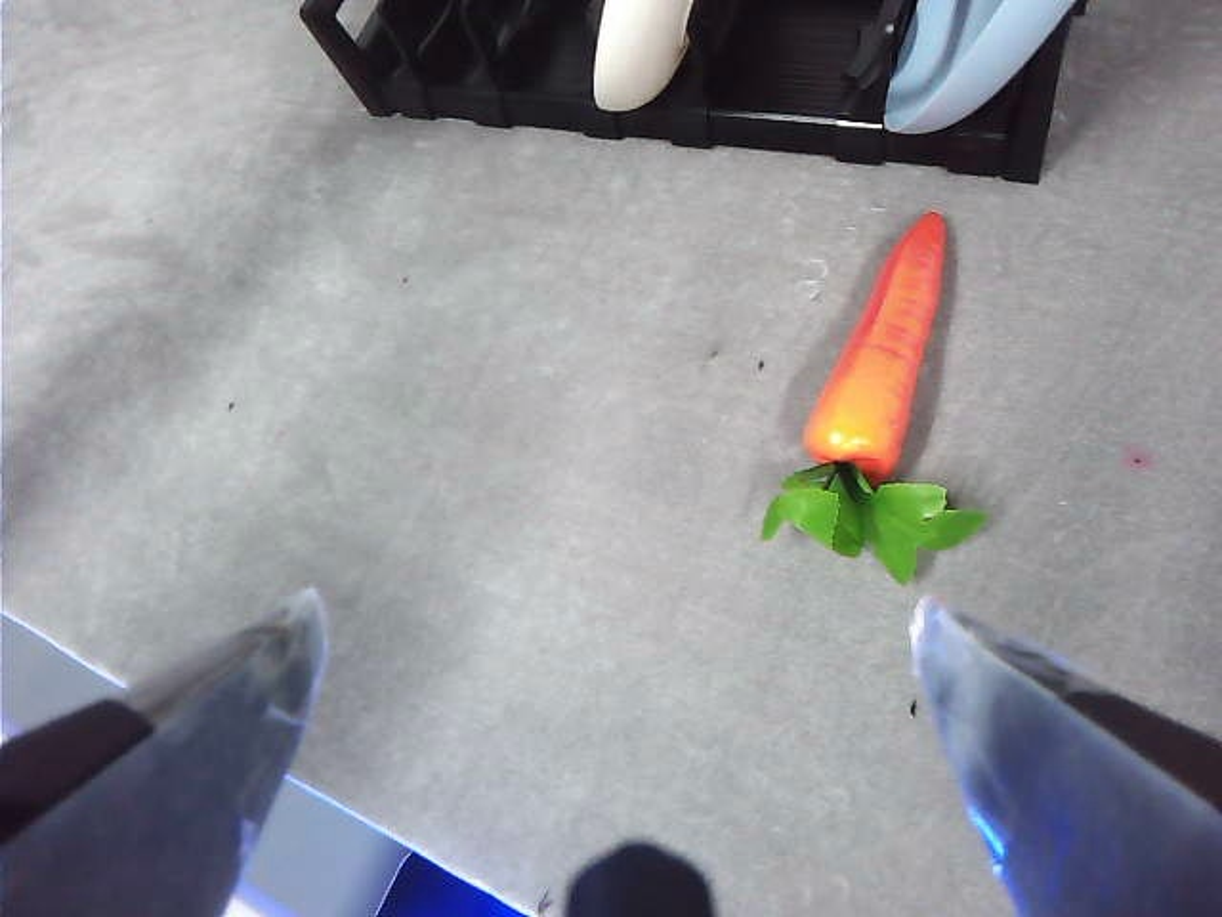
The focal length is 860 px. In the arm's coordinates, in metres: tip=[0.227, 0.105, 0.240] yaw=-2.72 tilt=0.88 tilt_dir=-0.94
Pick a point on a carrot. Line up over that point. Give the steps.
Carrot: pixel (883, 354)
Going straight down, the gripper lands at: (768, 797)
Gap right in the image ≈ 0.065 m
Gap up in the image ≈ 0.168 m
Image right, in the arm's axes = (cos(yaw), sin(yaw)) = (cos(-2.72), sin(-2.72)) = (-0.912, -0.409)
Image up, in the arm's axes = (-sin(yaw), cos(yaw)) = (0.409, -0.912)
Move = gap right × image right + gap up × image up = 0.065 × (-0.912, -0.409) + 0.168 × (0.409, -0.912) = (0.009, -0.180) m
Goal = tip + move = (0.227, 0.105) + (0.009, -0.180) = (0.236, -0.075) m
Length of the move = √(0.009² + (-0.180)²) = 0.180 m
Lined up to begin with (within 0.02 m)? 0.180 ≥ 0.02, so no
